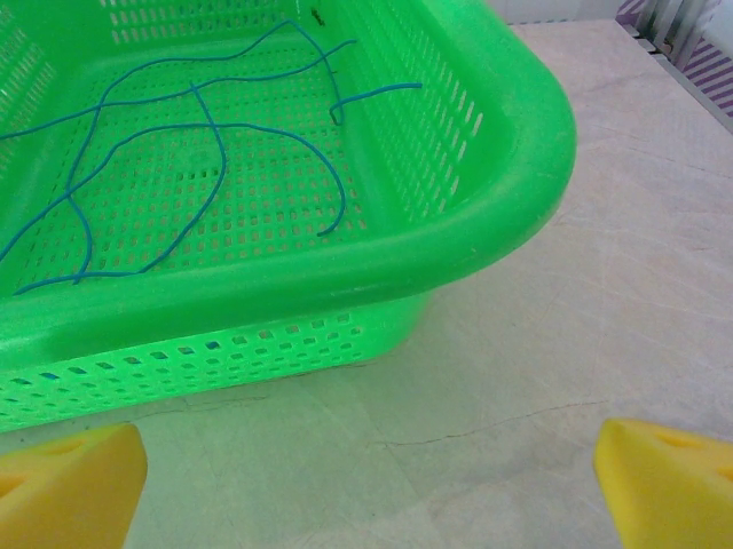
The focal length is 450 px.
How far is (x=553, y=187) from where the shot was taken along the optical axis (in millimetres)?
102

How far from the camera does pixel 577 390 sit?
170mm

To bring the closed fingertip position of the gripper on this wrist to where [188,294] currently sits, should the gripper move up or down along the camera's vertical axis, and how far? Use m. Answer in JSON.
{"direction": "up", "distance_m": 0.032}

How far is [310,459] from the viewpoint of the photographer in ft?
0.52

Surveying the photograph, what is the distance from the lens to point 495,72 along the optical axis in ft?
0.45

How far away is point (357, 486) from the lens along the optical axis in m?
0.15

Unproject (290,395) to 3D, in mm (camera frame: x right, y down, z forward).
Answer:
(-27, 46, 173)

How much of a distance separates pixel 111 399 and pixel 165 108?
0.735ft

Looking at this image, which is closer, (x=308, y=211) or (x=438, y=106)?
(x=438, y=106)

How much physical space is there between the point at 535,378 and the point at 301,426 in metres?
0.09

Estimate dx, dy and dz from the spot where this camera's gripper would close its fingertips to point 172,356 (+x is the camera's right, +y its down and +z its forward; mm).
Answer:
(-53, -13, 30)

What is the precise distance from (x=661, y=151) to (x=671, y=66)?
0.15 metres

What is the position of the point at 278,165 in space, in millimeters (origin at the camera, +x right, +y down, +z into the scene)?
(-47, -63, 256)

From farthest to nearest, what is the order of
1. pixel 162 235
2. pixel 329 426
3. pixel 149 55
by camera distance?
pixel 149 55, pixel 162 235, pixel 329 426

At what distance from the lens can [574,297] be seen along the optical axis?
197 mm

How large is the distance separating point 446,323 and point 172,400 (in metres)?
0.11

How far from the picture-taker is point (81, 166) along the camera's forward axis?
263 millimetres

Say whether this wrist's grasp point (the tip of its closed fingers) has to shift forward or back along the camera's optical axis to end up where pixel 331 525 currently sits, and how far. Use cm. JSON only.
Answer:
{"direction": "forward", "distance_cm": 5.1}

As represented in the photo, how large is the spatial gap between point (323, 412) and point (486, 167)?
0.10 metres

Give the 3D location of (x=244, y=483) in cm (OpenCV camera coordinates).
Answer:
(-4.0, 7.1, 15.3)

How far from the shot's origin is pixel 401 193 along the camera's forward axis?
21.2 centimetres

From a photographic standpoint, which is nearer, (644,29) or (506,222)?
(506,222)

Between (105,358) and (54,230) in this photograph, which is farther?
(54,230)

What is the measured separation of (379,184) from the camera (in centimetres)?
23.4

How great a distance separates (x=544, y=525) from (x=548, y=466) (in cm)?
1.9

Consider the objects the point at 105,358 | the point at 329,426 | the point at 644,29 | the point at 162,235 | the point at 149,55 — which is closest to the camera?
the point at 105,358

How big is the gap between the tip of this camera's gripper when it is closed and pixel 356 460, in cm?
7.0
